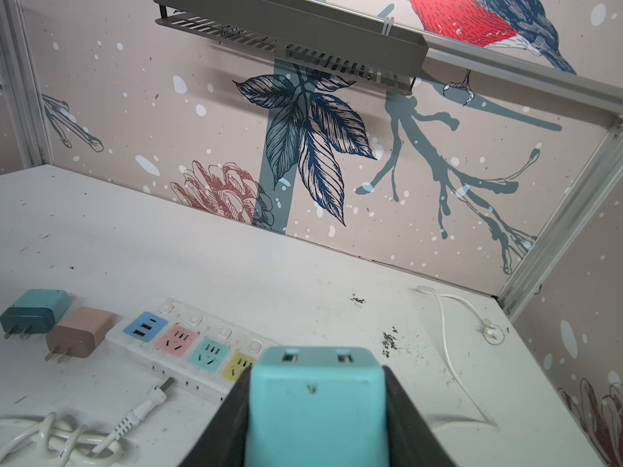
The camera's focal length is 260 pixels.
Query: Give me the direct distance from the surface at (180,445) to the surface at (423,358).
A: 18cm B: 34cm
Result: B
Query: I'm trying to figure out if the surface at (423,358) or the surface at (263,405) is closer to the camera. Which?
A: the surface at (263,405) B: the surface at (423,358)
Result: A
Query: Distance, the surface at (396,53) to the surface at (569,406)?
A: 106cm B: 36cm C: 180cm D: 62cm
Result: D
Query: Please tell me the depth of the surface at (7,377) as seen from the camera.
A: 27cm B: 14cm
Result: A
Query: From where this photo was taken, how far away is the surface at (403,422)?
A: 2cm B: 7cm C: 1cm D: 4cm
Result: B
